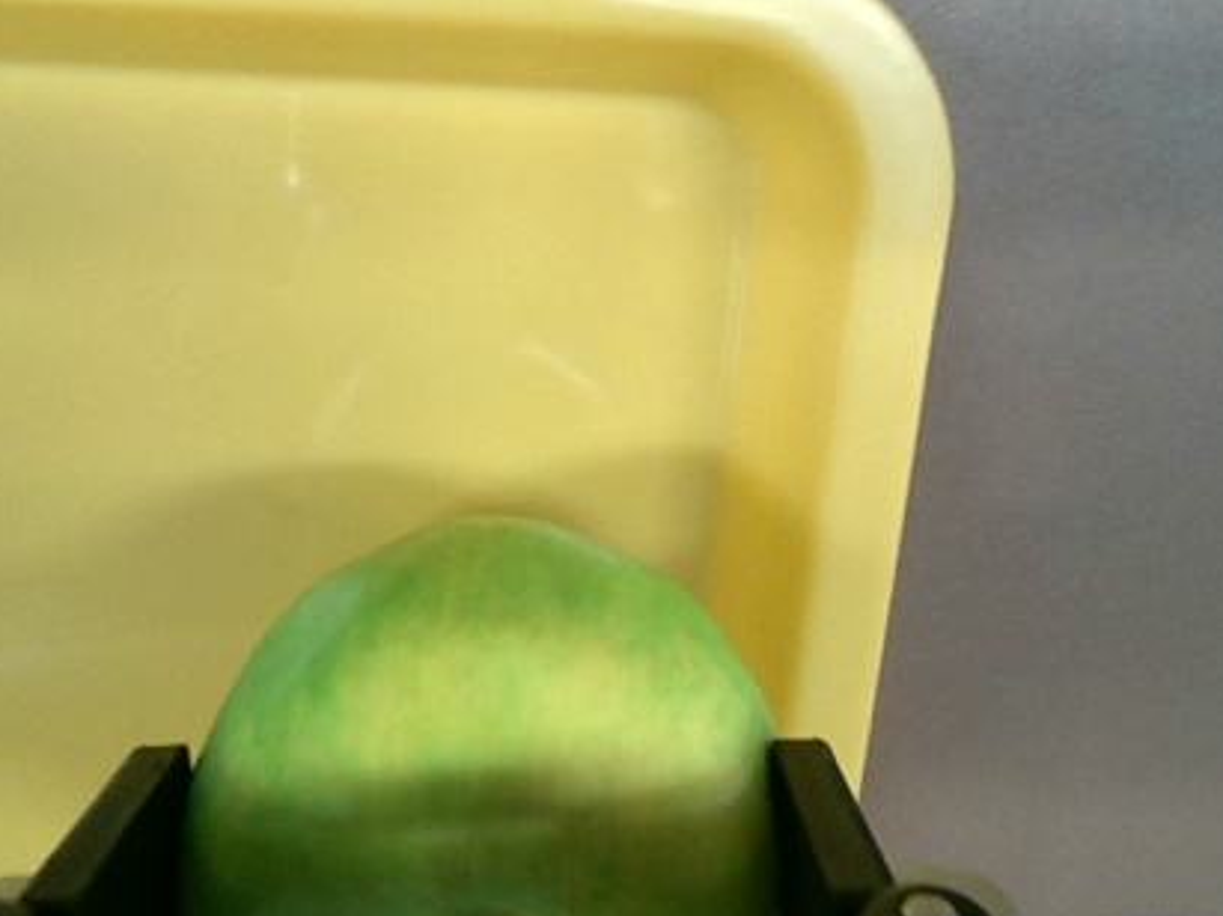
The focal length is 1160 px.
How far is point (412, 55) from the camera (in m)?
0.169
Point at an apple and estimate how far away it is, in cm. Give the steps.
Location: (477, 816)
Edges: (191, 792), (769, 792)
Size in pixels = 769 - 191 = 578 px
True size ≈ 7.0 cm
Depth = focal length * true size / size in pixels = 1160 * 7.0 / 578 = 14.0 cm
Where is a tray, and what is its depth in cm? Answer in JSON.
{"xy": [49, 325], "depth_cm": 18.1}
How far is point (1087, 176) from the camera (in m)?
0.196
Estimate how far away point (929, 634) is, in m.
0.218
